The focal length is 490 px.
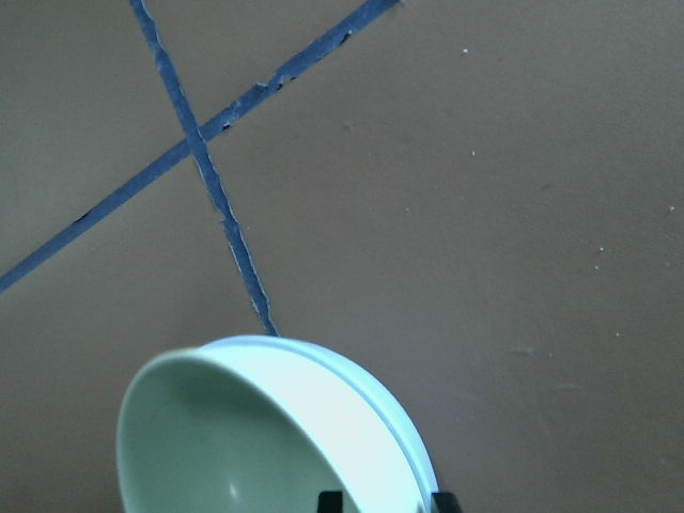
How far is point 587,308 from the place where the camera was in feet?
0.633

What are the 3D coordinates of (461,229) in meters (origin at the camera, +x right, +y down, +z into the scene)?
(0.051, -0.011, 0.212)

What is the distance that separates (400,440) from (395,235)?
0.087 m

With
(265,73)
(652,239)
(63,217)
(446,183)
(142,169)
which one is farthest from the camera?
(63,217)

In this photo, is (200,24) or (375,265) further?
(200,24)

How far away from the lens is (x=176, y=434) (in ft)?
0.705

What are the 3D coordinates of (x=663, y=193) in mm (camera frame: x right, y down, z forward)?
(119, -23, 183)

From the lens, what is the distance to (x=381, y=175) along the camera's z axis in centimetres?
22.7

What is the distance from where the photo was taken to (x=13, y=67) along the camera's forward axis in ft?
1.077

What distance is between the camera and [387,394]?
0.219 metres

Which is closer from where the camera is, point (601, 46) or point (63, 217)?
point (601, 46)

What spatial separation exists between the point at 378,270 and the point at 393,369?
4.5 centimetres

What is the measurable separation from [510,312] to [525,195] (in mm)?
49

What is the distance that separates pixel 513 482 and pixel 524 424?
2.5cm

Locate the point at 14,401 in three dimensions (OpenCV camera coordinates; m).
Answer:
(-0.218, 0.097, 0.327)

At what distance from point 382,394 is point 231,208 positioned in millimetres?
122

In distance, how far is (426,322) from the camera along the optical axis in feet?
0.715

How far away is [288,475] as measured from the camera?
22.4 cm

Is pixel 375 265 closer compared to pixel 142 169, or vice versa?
pixel 375 265

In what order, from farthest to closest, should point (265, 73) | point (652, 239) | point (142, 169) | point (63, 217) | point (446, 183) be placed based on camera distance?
point (63, 217) → point (142, 169) → point (265, 73) → point (446, 183) → point (652, 239)

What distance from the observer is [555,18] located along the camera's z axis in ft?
0.648

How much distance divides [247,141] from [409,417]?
6.18 inches

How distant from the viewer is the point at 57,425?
0.310m
